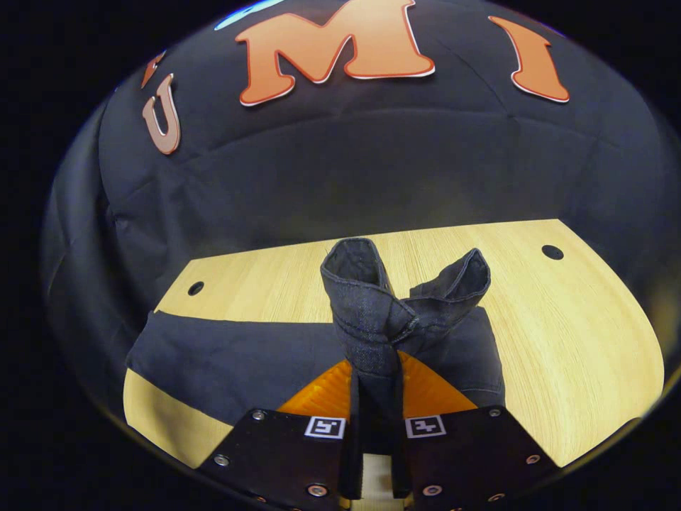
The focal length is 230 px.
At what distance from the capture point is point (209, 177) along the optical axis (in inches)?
19.25

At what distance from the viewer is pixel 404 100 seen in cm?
30.4

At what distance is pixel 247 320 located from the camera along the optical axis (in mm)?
379

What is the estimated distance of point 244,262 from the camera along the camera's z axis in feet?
1.843

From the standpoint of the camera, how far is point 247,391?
234 millimetres

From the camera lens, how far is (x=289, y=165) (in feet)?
1.444

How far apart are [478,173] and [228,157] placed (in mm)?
552

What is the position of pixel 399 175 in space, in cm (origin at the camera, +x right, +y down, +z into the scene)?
(11.3, -18.2, 41.7)

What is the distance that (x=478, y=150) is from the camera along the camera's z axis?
0.339 m

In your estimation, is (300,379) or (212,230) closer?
(300,379)

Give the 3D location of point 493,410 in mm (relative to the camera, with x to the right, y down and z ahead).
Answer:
(54, 66, 50)

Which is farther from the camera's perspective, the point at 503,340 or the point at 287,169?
the point at 287,169

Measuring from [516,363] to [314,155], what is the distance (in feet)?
1.709

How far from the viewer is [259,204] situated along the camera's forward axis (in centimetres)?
52.3

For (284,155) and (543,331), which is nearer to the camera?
(543,331)

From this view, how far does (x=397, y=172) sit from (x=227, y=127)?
0.398 metres

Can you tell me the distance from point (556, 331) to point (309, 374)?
13.79 inches

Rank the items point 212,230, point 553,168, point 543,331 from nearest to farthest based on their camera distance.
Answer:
point 543,331 → point 553,168 → point 212,230

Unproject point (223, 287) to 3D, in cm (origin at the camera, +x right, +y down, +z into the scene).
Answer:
(-28.6, 8.4, 49.2)

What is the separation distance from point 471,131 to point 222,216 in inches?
25.22

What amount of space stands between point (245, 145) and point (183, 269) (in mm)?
569

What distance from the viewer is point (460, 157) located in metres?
0.361

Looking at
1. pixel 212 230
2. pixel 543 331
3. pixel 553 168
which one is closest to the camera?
pixel 543 331
